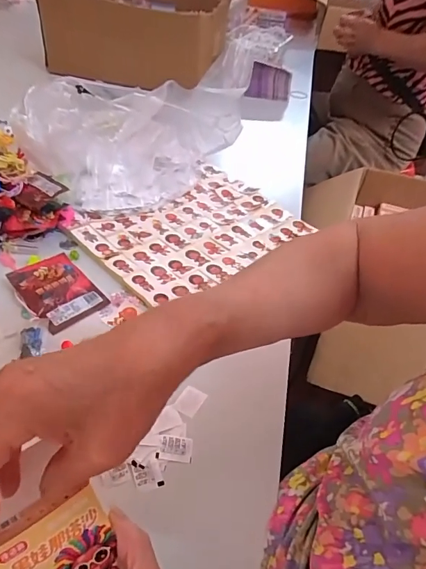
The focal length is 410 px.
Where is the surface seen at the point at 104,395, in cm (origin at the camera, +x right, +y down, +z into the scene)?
(-5.1, 5.2, 17.9)

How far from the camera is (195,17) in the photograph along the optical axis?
35.68 inches

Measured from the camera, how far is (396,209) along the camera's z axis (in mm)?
894

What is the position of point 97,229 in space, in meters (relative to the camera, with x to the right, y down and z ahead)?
(-0.163, -0.069, 0.560)

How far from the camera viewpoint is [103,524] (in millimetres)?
233

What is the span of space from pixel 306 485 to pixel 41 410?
0.24 metres

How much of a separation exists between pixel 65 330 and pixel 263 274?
25.0 cm

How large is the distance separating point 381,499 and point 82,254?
427 mm

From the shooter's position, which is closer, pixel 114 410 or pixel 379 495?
pixel 114 410

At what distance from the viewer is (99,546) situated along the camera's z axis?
23.1cm

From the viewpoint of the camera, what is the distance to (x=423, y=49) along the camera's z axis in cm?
99.5

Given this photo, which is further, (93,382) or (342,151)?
(342,151)

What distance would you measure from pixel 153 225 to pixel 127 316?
167 millimetres

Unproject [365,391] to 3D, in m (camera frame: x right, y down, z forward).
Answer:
(0.215, 0.161, 0.590)

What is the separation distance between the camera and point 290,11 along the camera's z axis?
162.5cm

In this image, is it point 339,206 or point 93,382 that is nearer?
point 93,382

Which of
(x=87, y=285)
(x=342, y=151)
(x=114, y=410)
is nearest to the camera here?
(x=114, y=410)

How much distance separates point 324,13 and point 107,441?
5.924 feet

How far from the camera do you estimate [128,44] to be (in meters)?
0.97

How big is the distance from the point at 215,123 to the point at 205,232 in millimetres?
185

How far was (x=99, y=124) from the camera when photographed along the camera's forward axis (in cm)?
53.3

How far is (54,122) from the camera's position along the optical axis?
1.759 ft

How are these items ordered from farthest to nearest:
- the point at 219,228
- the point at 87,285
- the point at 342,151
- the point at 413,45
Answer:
the point at 342,151 → the point at 413,45 → the point at 219,228 → the point at 87,285
